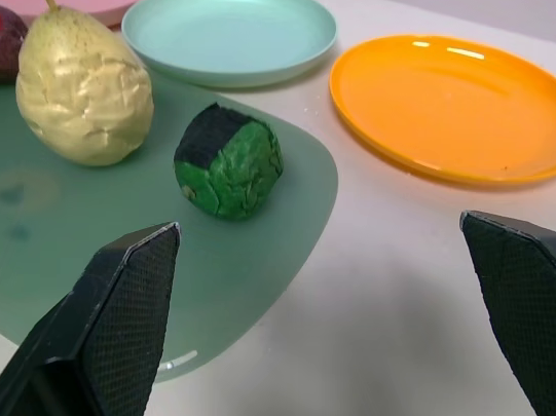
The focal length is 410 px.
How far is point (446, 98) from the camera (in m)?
0.34
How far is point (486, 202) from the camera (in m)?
0.25
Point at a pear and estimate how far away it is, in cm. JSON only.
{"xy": [84, 87], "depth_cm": 20.7}
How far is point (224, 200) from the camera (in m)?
0.21
